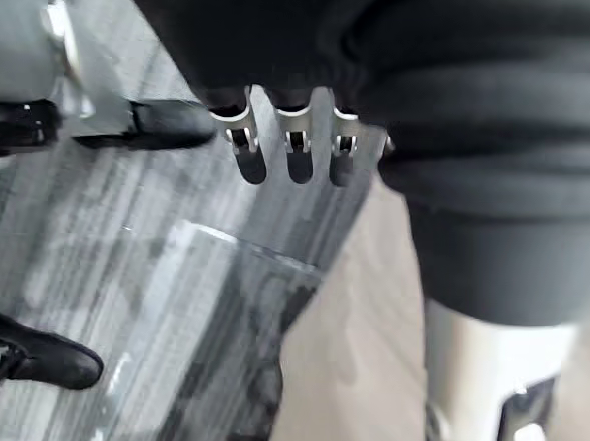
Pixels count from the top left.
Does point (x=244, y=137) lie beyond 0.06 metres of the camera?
yes
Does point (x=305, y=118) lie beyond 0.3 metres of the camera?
no
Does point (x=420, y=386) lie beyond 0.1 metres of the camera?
yes
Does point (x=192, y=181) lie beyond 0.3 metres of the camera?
yes
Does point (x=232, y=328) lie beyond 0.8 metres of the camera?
no
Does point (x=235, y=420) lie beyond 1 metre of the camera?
no
